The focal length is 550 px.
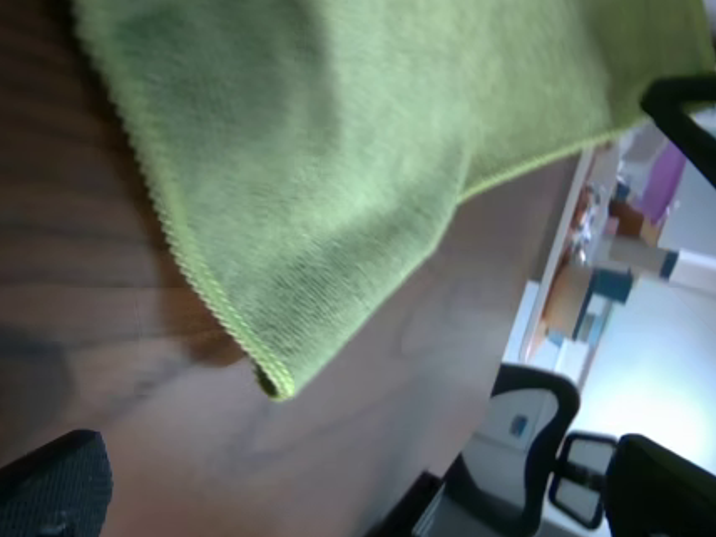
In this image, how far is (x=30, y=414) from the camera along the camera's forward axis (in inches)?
3.89

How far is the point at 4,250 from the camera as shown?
85mm

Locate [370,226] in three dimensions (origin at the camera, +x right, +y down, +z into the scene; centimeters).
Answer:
(0.4, -1.5, 19.3)

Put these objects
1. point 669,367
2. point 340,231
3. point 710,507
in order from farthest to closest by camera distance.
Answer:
point 669,367 > point 340,231 > point 710,507

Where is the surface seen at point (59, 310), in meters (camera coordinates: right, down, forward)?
(-0.054, 0.008, 0.097)

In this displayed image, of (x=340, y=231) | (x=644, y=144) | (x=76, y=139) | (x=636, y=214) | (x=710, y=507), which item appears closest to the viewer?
(x=710, y=507)

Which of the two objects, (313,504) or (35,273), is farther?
(313,504)

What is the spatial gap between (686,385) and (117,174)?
11.435ft

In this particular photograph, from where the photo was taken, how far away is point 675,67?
0.25 metres

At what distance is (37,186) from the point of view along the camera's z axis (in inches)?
3.39

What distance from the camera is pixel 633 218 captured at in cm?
165.4

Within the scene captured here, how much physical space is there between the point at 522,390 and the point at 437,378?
1379 millimetres

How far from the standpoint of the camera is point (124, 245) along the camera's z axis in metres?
0.11

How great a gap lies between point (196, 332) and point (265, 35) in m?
0.07

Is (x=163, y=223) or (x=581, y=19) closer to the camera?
(x=163, y=223)

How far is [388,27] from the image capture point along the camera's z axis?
176 mm

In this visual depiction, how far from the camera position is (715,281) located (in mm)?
2893

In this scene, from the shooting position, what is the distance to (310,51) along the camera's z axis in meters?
0.14

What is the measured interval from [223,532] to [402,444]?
22.7 cm

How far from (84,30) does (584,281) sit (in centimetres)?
117.8

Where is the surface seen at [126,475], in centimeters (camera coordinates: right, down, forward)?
(-5.5, 5.0, 12.8)

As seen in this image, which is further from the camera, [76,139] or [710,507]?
[76,139]
